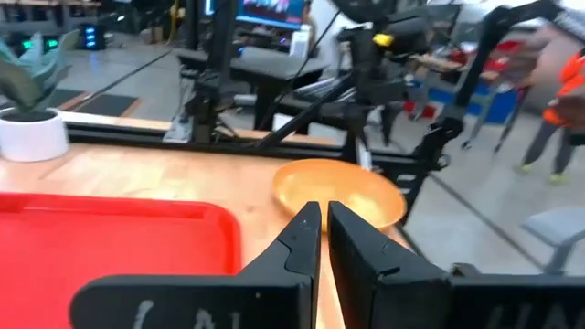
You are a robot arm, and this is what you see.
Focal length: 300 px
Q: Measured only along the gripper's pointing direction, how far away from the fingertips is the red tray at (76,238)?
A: about 231 millimeters
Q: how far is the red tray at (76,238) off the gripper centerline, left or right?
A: 298 millimeters to the left
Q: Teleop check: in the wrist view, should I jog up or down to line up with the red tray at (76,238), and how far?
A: 164 millimeters down
